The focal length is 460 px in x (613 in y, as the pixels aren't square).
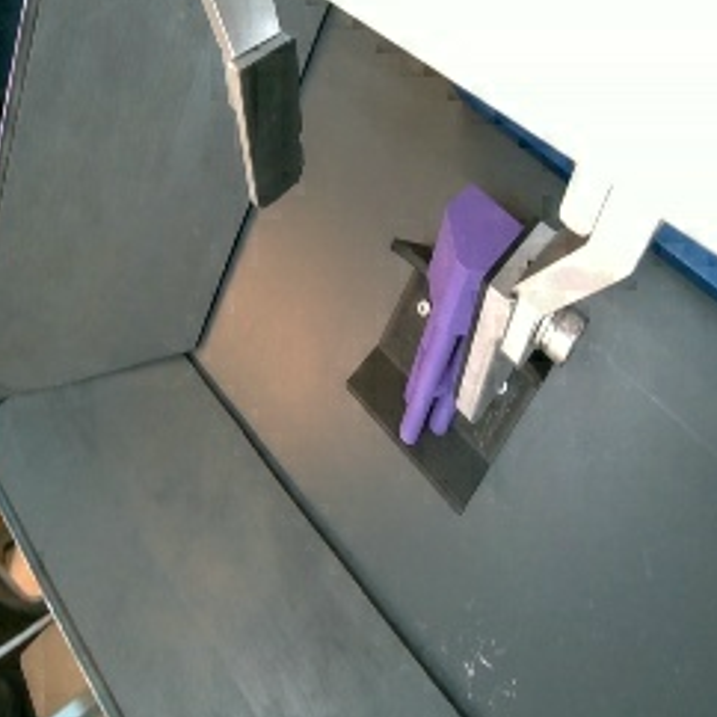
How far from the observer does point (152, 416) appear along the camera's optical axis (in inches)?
18.98

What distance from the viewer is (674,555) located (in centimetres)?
32.3

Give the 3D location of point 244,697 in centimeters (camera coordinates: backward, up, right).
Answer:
(-38.9, -21.8, -9.8)

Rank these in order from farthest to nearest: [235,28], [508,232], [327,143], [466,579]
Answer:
1. [327,143]
2. [466,579]
3. [508,232]
4. [235,28]

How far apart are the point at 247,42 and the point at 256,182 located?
0.03m

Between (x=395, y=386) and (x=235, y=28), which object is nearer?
(x=235, y=28)

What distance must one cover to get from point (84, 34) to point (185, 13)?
83 millimetres

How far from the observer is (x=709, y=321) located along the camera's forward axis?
12.00 inches

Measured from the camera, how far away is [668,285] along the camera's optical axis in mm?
313

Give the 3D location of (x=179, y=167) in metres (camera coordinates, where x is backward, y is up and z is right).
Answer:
(-0.427, 0.135, -0.168)

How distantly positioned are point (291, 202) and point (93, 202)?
187 mm

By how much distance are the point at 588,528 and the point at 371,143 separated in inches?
11.31

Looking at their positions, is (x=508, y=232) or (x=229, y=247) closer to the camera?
(x=508, y=232)

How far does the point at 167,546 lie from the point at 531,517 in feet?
1.07

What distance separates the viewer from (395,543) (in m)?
0.42

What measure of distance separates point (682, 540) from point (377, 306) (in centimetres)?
25.7

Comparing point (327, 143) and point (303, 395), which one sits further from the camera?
point (303, 395)

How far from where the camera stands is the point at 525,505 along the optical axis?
0.36 metres

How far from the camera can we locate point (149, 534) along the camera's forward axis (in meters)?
0.44

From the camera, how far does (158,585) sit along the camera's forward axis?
1.375 ft

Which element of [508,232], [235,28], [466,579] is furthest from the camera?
[466,579]

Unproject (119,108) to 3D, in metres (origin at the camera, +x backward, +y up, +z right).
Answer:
(-0.399, 0.166, -0.211)

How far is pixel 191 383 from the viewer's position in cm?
49.8
